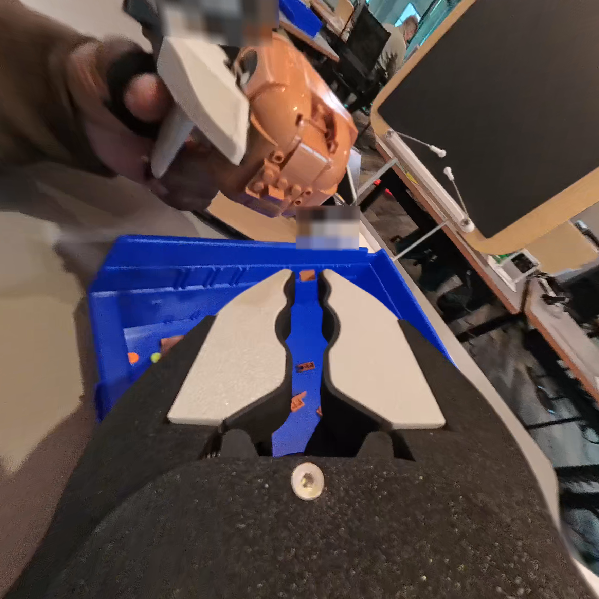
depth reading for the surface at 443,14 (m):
4.6
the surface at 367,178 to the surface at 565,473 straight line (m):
2.9
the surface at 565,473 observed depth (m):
1.7
